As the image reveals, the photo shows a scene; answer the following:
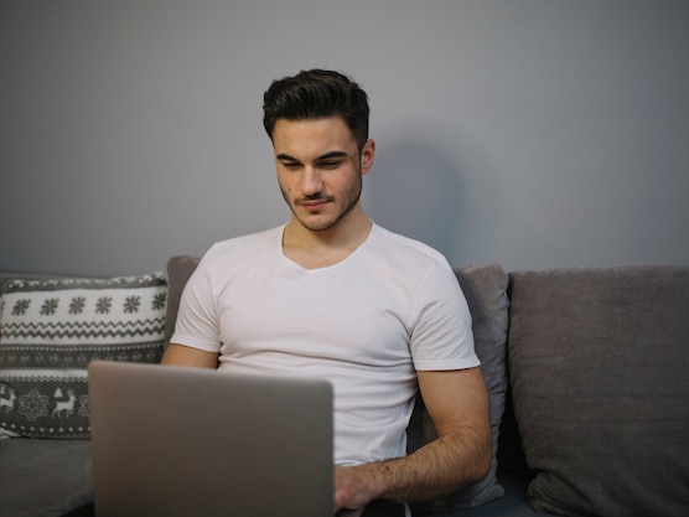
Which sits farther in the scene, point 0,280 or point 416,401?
point 0,280

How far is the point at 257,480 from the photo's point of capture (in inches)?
29.4

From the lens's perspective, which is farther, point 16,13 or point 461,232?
point 16,13

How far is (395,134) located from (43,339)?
116 cm

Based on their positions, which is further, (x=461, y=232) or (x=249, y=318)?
(x=461, y=232)

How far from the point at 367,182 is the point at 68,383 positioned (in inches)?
40.0

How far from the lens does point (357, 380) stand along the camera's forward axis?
1.20 metres

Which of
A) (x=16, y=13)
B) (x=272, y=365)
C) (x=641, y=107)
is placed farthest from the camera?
(x=16, y=13)

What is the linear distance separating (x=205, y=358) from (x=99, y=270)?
875mm

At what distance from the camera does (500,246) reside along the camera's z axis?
1662mm

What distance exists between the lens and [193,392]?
0.74 meters

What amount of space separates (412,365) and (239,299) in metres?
0.41

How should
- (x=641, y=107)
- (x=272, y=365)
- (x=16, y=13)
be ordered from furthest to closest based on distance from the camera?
1. (x=16, y=13)
2. (x=641, y=107)
3. (x=272, y=365)

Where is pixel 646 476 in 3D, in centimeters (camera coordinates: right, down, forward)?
(61, 44, 118)

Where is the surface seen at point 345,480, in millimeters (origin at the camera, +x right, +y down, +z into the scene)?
(1, 378, 979)

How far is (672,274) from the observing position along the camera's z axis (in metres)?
1.32

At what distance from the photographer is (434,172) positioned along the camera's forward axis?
167cm

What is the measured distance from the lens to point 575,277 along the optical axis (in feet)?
4.47

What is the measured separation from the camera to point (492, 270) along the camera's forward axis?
1.41 metres

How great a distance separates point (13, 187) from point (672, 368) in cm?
214

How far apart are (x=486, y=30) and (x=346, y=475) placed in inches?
48.7

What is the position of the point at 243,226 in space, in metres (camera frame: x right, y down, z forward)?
(-0.32, -0.10, 1.83)

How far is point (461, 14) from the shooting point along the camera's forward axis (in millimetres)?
1612
